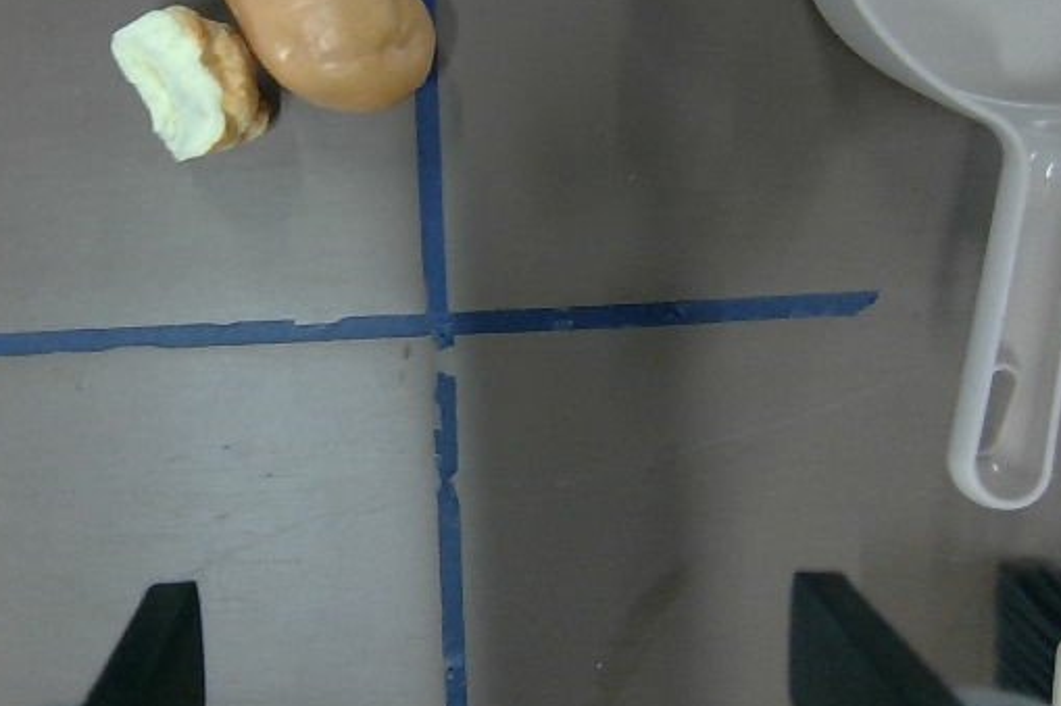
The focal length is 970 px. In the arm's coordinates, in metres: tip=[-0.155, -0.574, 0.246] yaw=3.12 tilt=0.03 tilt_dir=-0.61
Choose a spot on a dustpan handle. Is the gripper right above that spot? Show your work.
Dustpan handle: at (1014, 388)
Going straight down, the gripper lands at: (462, 333)
Offset right in the picture ≈ 0.191 m
Offset up in the picture ≈ -0.011 m
Picture right, in the arm's axes = (cos(yaw), sin(yaw)) = (cos(3.12), sin(3.12)) = (-1.000, 0.022)
Picture up, in the arm's axes = (-sin(yaw), cos(yaw)) = (-0.022, -1.000)
Move = offset right * picture right + offset up * picture up = 0.191 * (-1.000, 0.022) + (-0.011) * (-0.022, -1.000) = (-0.191, 0.015) m
New position = tip + move = (-0.155, -0.574) + (-0.191, 0.015) = (-0.346, -0.559) m
Length of the move = sqrt((-0.191)^2 + 0.015^2) = 0.192 m
Lined up (within 0.02 m)? 0.192 >= 0.02, so no
